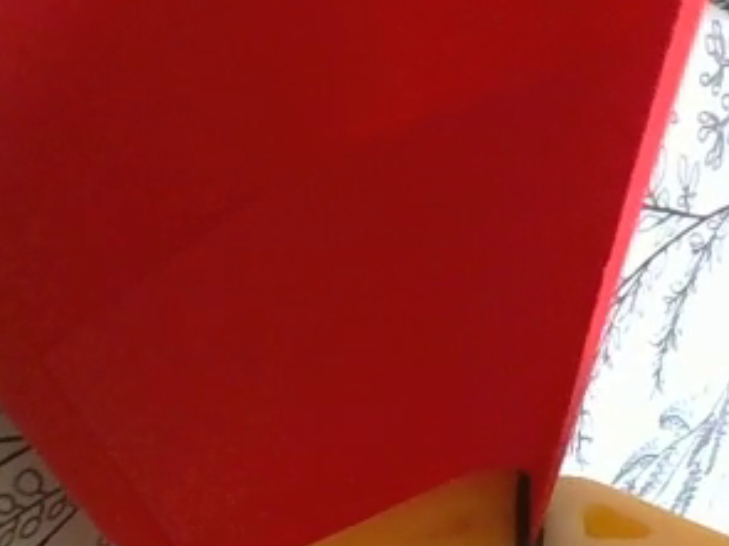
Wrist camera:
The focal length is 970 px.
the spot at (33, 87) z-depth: 0.080 m
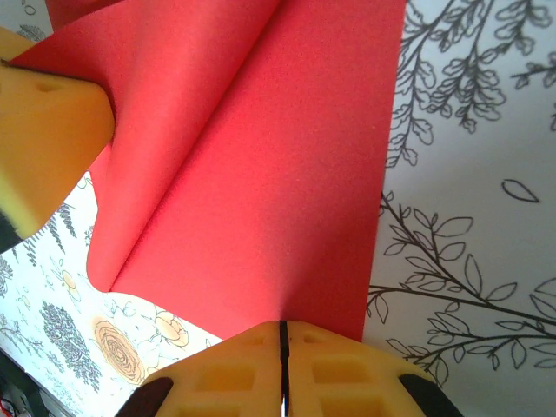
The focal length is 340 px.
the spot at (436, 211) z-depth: 0.061 m
